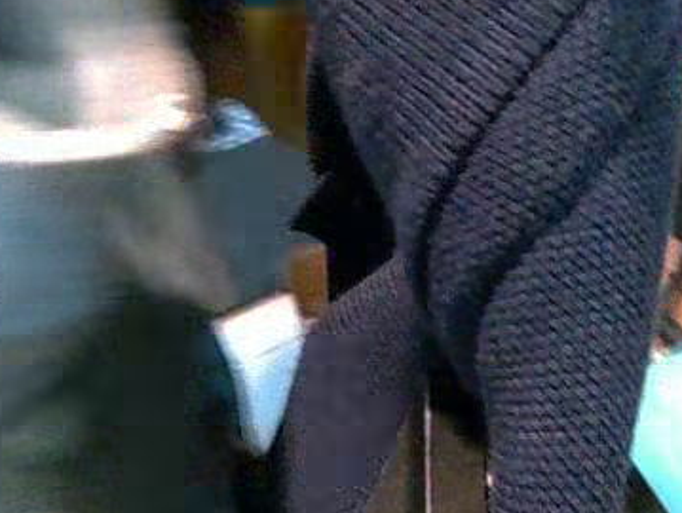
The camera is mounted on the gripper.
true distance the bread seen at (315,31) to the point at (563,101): no bread visible
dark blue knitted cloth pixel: (525,122)
